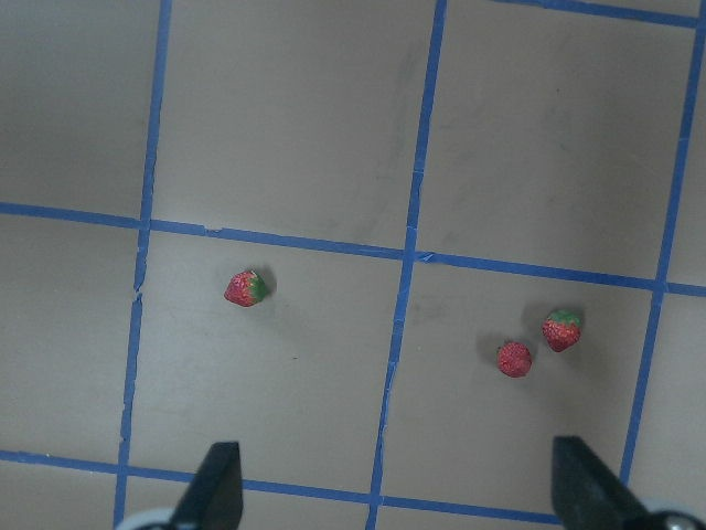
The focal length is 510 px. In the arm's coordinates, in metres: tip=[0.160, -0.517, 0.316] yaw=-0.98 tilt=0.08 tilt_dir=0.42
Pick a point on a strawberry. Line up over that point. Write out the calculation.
Strawberry: pixel (563, 325)
Going straight down, the gripper lands at: (367, 319)
Gap right in the image: about 0.172 m
Gap up in the image: about -0.006 m
Image right, in the arm's axes = (cos(yaw), sin(yaw)) = (cos(-0.98), sin(-0.98)) = (0.557, -0.830)
Image up, in the arm's axes = (-sin(yaw), cos(yaw)) = (0.830, 0.557)
Move = gap right * image right + gap up * image up = 0.172 * (0.557, -0.830) + (-0.006) * (0.830, 0.557) = (0.091, -0.146) m
New position = tip + move = (0.160, -0.517) + (0.091, -0.146) = (0.251, -0.663) m
Distance to move = sqrt(0.091^2 + (-0.146)^2) = 0.172 m
Lined up before the move (within 0.02 m)? 0.172 >= 0.02, so no
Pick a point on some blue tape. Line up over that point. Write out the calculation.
Blue tape: pixel (292, 242)
Going straight down, the gripper lands at: (367, 319)
Gap right in the image: about -0.067 m
Gap up in the image: about 0.074 m
Image right, in the arm's axes = (cos(yaw), sin(yaw)) = (cos(-0.98), sin(-0.98)) = (0.557, -0.830)
Image up, in the arm's axes = (-sin(yaw), cos(yaw)) = (0.830, 0.557)
Move = gap right * image right + gap up * image up = -0.067 * (0.557, -0.830) + 0.074 * (0.830, 0.557) = (0.024, 0.097) m
New position = tip + move = (0.160, -0.517) + (0.024, 0.097) = (0.184, -0.420) m
Distance to move = sqrt(0.024^2 + 0.097^2) = 0.100 m
Lined up before the move (within 0.02 m)? 0.100 >= 0.02, so no
